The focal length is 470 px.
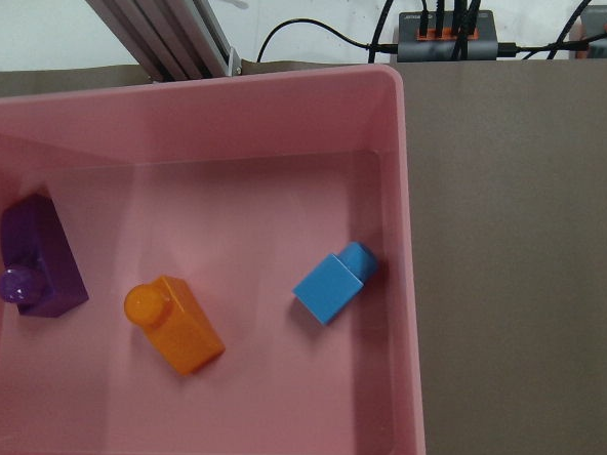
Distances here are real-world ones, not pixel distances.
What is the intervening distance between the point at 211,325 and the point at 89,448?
12.4 centimetres

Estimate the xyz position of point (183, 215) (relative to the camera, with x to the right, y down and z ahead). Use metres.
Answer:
(-0.095, -0.009, 0.375)

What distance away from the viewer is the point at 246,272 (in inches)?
14.08

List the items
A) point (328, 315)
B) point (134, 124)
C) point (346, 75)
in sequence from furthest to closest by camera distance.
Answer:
1. point (134, 124)
2. point (328, 315)
3. point (346, 75)

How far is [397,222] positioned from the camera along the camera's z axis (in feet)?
0.891

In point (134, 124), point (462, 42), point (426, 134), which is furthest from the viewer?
point (462, 42)

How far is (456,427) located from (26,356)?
32.2cm

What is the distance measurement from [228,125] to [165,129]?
4.6cm

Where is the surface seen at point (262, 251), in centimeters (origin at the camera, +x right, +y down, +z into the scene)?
(-3.1, 1.8, 36.0)

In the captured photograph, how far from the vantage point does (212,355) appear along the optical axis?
12.97 inches

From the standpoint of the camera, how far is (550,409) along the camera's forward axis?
1.011 feet

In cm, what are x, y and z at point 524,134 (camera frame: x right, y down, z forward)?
(16.5, -6.9, 35.2)

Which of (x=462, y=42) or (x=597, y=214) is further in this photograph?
(x=462, y=42)

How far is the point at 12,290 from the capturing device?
12.61 inches

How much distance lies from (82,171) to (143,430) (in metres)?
0.213

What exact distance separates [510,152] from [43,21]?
0.560 metres

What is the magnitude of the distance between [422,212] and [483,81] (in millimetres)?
116

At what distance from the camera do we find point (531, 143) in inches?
13.76

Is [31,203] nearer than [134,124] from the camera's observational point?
No

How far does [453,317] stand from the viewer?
330mm

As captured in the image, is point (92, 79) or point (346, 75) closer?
point (346, 75)

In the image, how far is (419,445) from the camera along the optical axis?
221 mm

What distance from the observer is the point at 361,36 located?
51.3 centimetres
